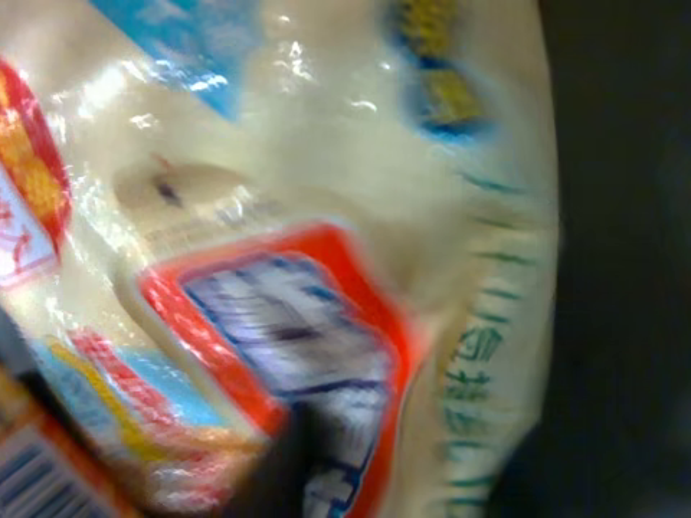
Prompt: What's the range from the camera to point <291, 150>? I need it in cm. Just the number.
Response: 10.0

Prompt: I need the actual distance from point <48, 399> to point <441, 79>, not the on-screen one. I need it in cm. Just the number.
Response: 12.0

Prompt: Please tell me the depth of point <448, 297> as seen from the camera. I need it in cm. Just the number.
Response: 9.5

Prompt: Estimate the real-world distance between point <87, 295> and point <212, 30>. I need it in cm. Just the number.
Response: 6.6

